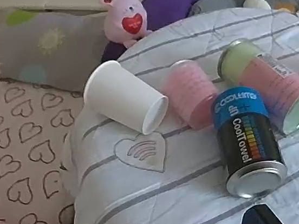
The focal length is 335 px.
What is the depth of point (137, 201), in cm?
34.7
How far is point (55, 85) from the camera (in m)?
1.223
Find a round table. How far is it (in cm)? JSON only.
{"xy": [297, 215], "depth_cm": 28.8}
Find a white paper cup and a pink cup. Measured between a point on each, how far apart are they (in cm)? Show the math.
White paper cup: pixel (124, 97), depth ≈ 39.5 cm
Pink cup: pixel (190, 93), depth ≈ 38.4 cm
Offset across the image ≈ 7.8 cm
Depth offset = 39.5 − 38.4 = 1.1 cm
Straight-line distance = √(offset across the image² + depth offset²) = √(7.8² + 1.1²) = 7.9 cm
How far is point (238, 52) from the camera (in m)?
0.406
